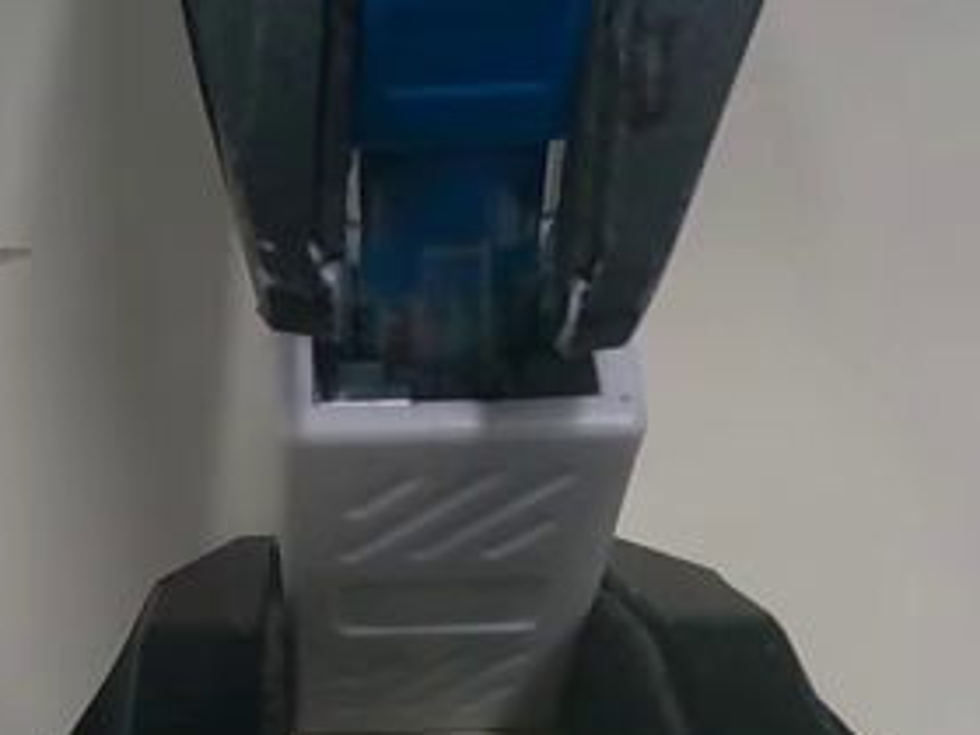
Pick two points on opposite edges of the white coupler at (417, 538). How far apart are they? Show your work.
True span ~ 1.9 cm
Opposite edges: (281, 536), (610, 543)
Apparent span = sqrt((610 - 281)**2 + (543 - 536)**2) = 329 px
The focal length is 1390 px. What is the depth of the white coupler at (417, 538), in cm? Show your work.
Depth = focal length * true span / apparent span = 1390 * 1.9 / 329 = 8.0 cm
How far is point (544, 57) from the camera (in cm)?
6.6
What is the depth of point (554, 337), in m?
0.074
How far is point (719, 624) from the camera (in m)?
0.077
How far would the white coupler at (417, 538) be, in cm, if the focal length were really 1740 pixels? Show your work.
Depth = focal length * true span / apparent span = 1740 * 1.9 / 329 = 10.0 cm
